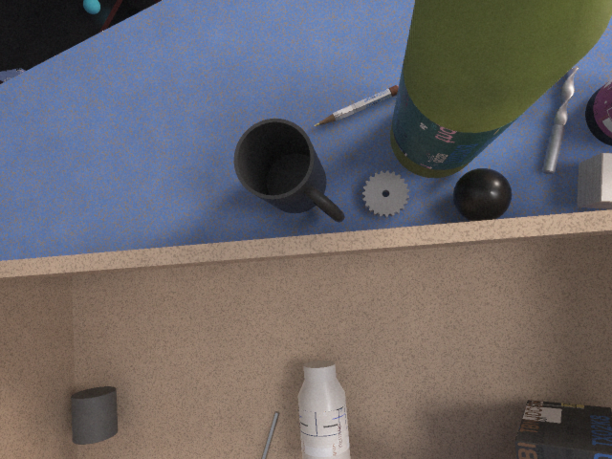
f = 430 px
distance camera to the surface at (318, 260) (centimetres) = 43.4
distance from camera to the cylinder at (94, 415) (centimetres) = 41.6
the mug at (283, 167) distance from lens (centimetres) = 44.4
the gear at (388, 186) range from camera (centimetres) = 41.7
lens-to-surface at (57, 355) distance (centimetres) = 44.0
